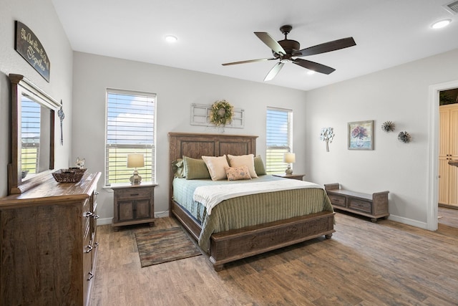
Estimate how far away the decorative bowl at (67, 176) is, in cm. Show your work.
Edges: (51, 173), (85, 172)
Real size ≈ 26.9 cm
Size in pixels = √((85 − 51)² + (173 − 172)²) = 34 px
Focal length ≈ 230 px
Distance = focal length × real size / size in pixels = 230 × 26.9 / 34 = 182.0 cm
